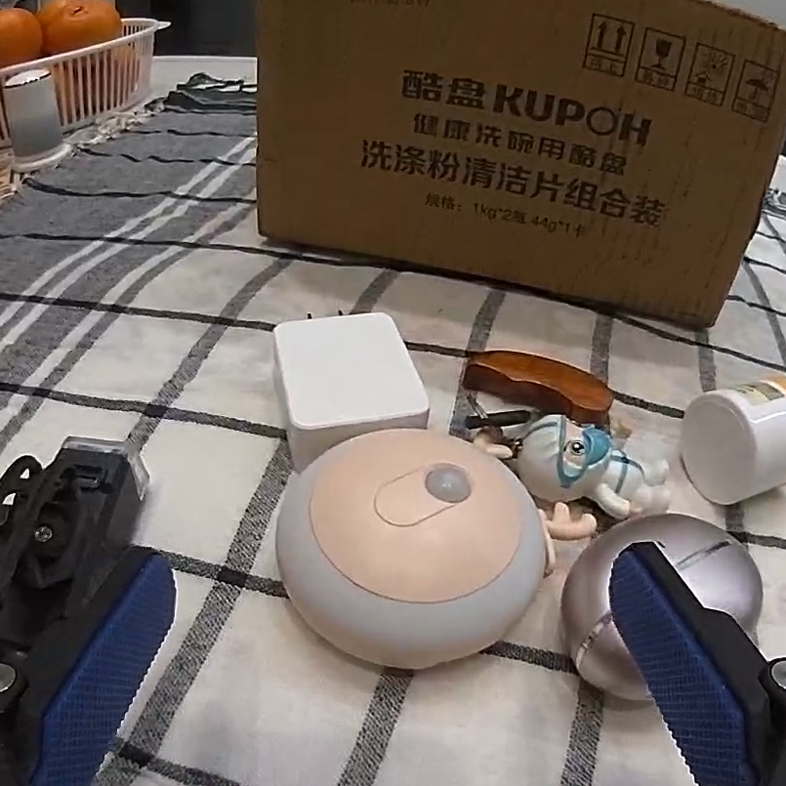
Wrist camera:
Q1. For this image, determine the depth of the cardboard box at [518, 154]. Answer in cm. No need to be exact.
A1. 23

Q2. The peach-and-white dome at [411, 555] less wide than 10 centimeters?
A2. yep

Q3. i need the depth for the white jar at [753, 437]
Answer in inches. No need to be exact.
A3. 7

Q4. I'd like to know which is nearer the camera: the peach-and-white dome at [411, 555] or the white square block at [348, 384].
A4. peach-and-white dome

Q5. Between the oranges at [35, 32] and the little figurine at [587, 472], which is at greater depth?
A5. oranges

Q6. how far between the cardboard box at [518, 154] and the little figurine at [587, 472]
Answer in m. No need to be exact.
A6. 0.14

